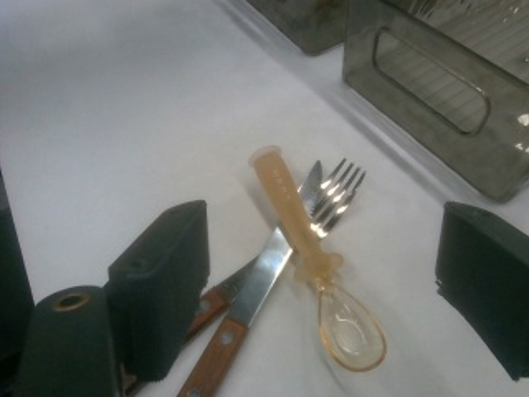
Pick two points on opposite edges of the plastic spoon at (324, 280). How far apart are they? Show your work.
Actual size ≈ 12.8 cm
Edge pixels: (260, 151), (368, 369)
Size in pixels = √((368 - 260)² + (369 - 151)²) = 243 px
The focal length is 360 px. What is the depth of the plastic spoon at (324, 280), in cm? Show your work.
Distance = focal length × actual size / size in pixels = 360 × 12.8 / 243 = 19.0 cm
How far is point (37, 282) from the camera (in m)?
0.198
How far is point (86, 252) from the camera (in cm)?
20.7
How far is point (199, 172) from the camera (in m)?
0.236
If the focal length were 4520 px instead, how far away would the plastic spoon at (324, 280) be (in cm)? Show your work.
Distance = focal length × actual size / size in pixels = 4520 × 12.8 / 243 = 238.1 cm
